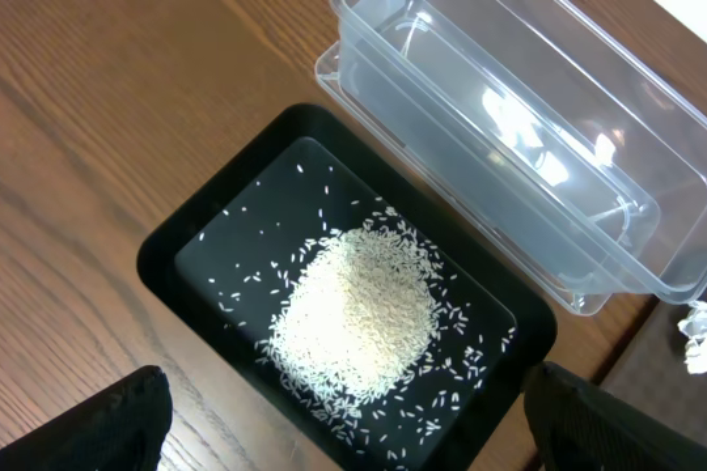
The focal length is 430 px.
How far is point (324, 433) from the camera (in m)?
0.316
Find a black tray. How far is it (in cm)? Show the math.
Location: (185, 249)
Opposite edges: (210, 180), (493, 429)
Size in pixels = sqrt((493 - 210)^2 + (429 - 180)^2) = 377 px
Physical size: about 28.7 cm
Distance from the camera = focal length * physical size / size in pixels = 430 * 28.7 / 377 = 32.7 cm
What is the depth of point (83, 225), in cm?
33.0
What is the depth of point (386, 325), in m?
0.339
